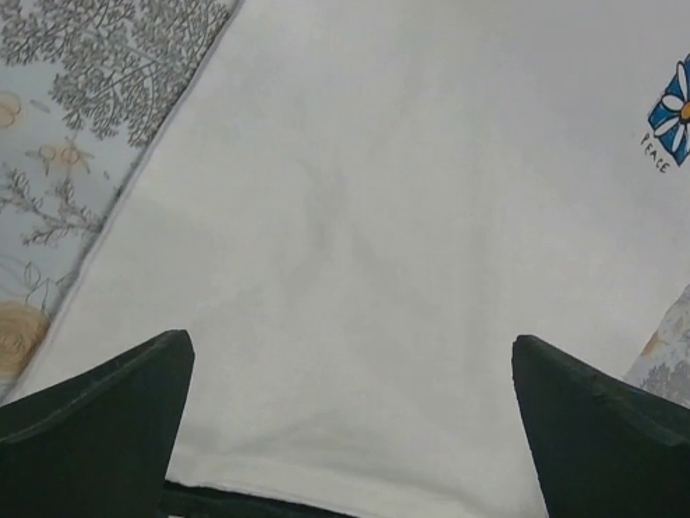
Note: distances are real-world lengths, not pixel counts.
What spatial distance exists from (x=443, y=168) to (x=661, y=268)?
0.290 metres

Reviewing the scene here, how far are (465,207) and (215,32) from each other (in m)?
0.188

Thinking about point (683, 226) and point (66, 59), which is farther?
point (683, 226)

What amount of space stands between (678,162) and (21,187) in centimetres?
48.3

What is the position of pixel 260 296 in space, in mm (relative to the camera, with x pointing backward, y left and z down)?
(-311, 48, 21)

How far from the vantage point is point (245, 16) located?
0.262 meters

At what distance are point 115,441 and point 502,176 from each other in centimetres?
31.9

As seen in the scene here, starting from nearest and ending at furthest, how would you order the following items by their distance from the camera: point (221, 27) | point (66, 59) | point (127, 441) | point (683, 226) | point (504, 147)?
1. point (127, 441)
2. point (66, 59)
3. point (221, 27)
4. point (504, 147)
5. point (683, 226)

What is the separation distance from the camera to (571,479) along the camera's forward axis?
106 millimetres

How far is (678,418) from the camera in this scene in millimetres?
87

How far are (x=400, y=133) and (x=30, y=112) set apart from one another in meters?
0.187

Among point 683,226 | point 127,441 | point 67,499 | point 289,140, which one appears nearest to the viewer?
point 67,499

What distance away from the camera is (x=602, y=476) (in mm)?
93

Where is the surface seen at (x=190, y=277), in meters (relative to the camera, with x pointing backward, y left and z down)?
(-0.288, 0.081, 0.010)

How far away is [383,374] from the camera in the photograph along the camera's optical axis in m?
0.374

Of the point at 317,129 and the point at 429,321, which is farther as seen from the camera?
the point at 429,321

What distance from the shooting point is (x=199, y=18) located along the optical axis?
0.833 ft

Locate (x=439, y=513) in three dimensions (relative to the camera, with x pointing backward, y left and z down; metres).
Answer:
(-0.457, -0.081, 0.217)

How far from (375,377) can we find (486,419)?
13.2cm

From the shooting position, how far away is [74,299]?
265 mm

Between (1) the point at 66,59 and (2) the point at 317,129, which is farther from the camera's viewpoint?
(2) the point at 317,129

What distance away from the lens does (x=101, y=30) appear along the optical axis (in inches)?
9.34

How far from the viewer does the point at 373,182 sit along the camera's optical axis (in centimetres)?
32.3
